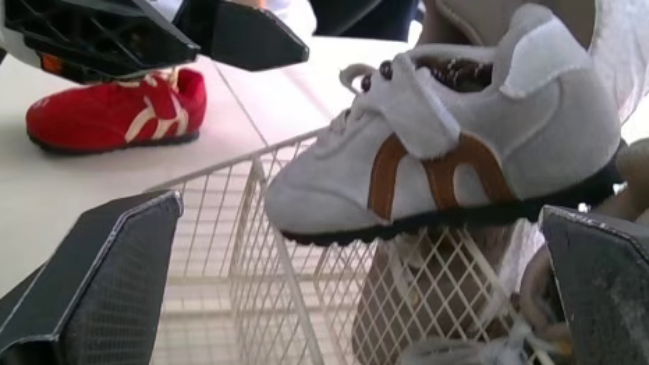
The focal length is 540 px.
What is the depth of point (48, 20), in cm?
21.0
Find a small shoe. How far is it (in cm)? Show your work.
Location: (159, 110)
Opposite edges: (27, 123), (204, 103)
Size in the image = √((204 − 27)² + (123 − 103)²) = 178 px
Physical size ≈ 15.6 cm
Distance from the camera = focal length × physical size / size in the image = 540 × 15.6 / 178 = 47.3 cm
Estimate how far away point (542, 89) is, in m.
0.174
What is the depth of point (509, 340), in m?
0.191
